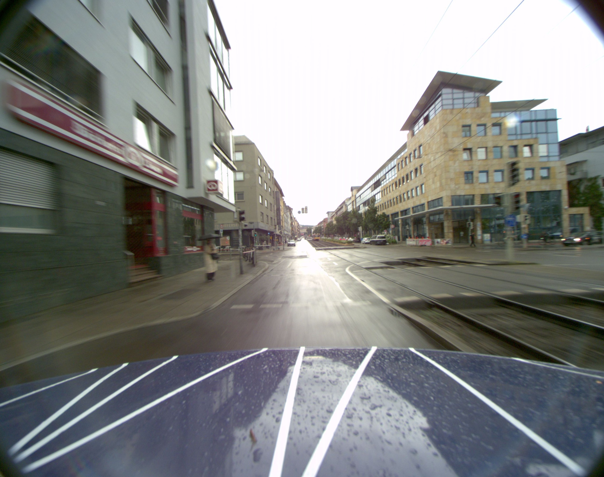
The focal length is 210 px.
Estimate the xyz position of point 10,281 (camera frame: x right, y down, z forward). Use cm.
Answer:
(-589, 82, 427)

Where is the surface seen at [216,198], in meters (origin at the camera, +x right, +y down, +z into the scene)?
(-5.37, -2.59, 13.11)

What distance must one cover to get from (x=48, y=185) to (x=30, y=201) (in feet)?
1.95

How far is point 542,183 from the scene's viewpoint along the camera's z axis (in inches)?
1170

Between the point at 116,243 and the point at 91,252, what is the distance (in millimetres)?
845

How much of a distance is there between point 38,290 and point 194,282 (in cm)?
412

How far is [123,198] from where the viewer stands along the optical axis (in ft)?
26.0

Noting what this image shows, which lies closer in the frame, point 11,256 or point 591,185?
point 11,256

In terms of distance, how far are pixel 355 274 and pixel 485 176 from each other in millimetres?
33563

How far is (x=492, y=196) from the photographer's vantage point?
2997cm

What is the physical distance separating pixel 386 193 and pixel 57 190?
177ft

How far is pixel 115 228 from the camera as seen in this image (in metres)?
6.91

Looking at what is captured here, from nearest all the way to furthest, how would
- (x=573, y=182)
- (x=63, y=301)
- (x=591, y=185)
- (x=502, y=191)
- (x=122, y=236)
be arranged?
1. (x=63, y=301)
2. (x=122, y=236)
3. (x=502, y=191)
4. (x=591, y=185)
5. (x=573, y=182)

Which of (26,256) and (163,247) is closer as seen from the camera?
(26,256)

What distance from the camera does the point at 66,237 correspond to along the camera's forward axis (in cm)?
544

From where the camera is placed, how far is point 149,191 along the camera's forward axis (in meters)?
8.76

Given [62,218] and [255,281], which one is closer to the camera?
[62,218]

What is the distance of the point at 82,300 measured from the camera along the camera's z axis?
5.67 meters

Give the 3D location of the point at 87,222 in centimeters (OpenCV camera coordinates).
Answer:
(-612, -53, 603)

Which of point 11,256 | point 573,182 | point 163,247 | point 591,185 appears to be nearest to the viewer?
point 11,256

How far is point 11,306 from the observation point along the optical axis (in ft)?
14.0

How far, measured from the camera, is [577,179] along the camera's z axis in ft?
117

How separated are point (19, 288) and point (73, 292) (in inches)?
41.2
